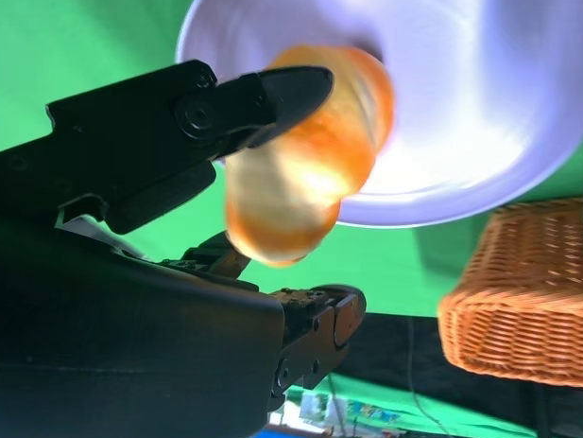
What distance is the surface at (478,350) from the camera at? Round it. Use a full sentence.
From the lens, the surface at (478,350) is about 34 cm away.
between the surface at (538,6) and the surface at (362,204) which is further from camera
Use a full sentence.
Depth comparison of the surface at (538,6) and the surface at (362,204): the farther is the surface at (362,204).
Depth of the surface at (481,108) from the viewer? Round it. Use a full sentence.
In camera coordinates, the surface at (481,108) has a depth of 18 cm.
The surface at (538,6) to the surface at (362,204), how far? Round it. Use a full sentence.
A string stretched from the surface at (538,6) to the surface at (362,204) would measure 15 cm.
